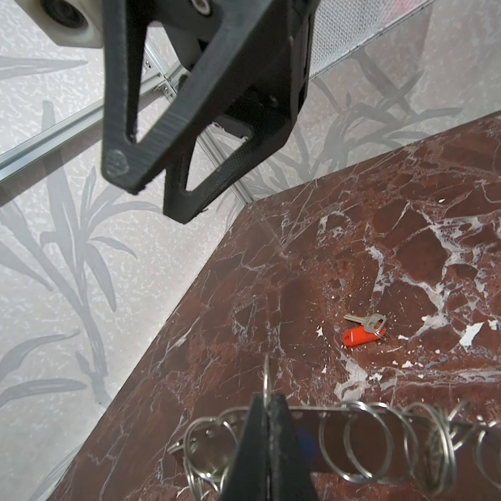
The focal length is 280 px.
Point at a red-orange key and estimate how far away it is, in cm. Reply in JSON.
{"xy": [355, 336], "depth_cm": 32.0}
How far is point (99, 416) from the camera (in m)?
0.537
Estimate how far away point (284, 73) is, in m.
0.122
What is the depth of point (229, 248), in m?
0.697
